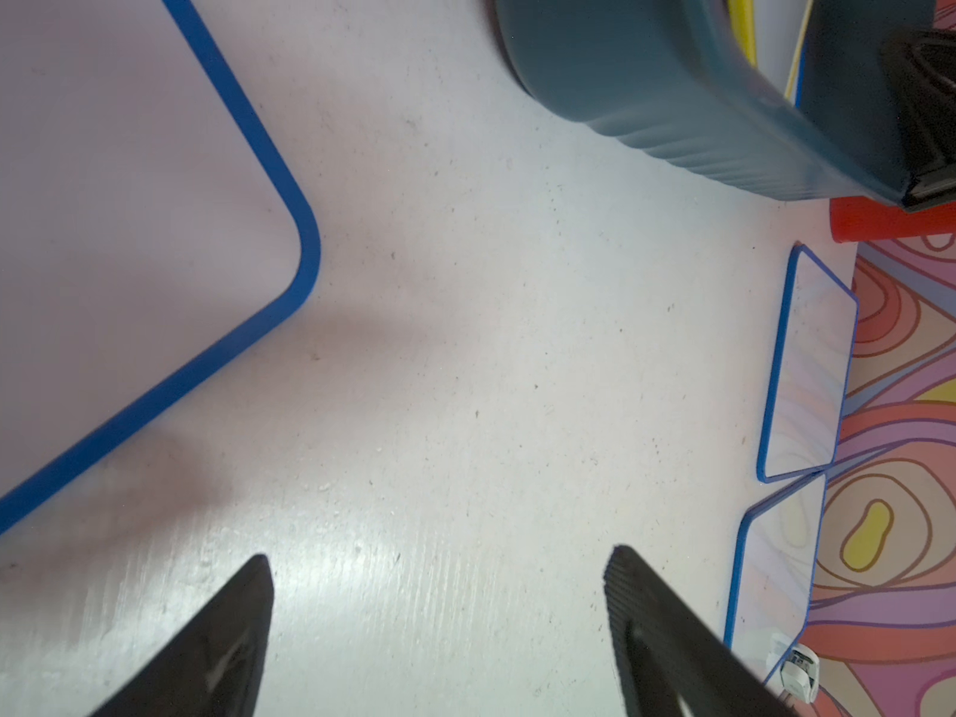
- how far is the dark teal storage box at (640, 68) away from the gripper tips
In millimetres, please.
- 139 mm.
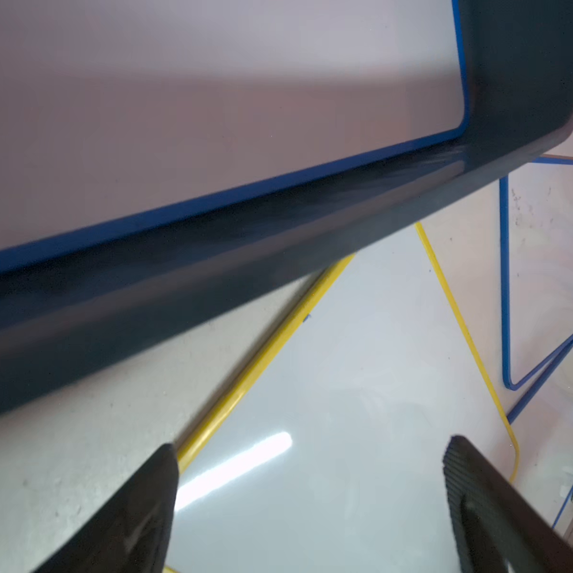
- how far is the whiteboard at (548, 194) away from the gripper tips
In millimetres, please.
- 392 mm.
